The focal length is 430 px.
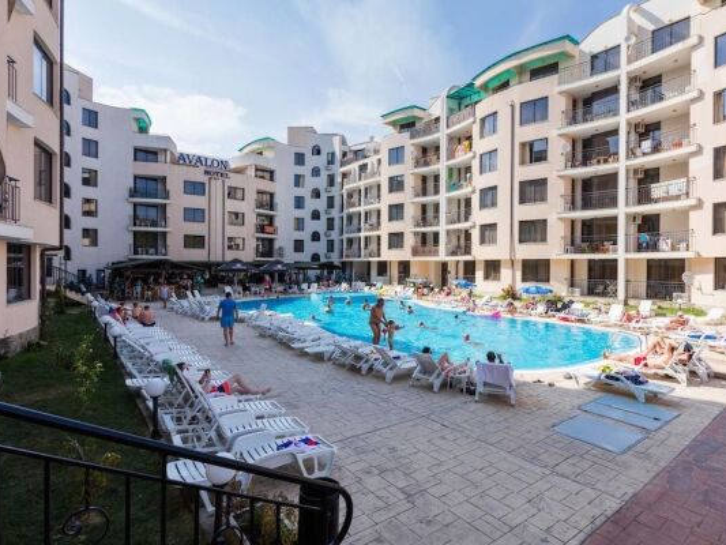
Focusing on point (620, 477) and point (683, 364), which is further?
point (683, 364)

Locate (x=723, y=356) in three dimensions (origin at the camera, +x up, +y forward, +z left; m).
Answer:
(-2.55, 12.41, -11.02)

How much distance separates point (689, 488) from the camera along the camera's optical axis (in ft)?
17.1

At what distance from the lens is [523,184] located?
102 ft

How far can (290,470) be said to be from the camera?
6.00 meters

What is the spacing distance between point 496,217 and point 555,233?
15.9 ft

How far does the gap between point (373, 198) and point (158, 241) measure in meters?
22.7

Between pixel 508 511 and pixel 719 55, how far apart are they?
27685 millimetres

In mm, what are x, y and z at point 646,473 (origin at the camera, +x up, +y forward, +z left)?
(-2754, 5637, -3892)

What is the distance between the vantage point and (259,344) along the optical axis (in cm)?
1543

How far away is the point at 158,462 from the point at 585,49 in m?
33.8

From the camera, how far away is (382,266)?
50.6 meters

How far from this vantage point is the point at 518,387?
972 cm

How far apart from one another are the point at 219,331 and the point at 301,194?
39062 millimetres

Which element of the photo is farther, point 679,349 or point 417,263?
point 417,263

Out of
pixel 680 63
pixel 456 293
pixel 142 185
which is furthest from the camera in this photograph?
pixel 142 185

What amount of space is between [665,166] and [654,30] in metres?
8.37

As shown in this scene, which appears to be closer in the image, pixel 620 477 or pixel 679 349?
pixel 620 477

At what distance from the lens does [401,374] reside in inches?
437

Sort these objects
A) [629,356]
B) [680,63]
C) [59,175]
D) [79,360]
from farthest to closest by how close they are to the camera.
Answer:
1. [680,63]
2. [59,175]
3. [629,356]
4. [79,360]

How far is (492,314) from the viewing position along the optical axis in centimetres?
2434

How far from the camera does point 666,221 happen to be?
24.9 m

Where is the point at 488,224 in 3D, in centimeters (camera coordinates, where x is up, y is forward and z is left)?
(387, 3350, -1006)
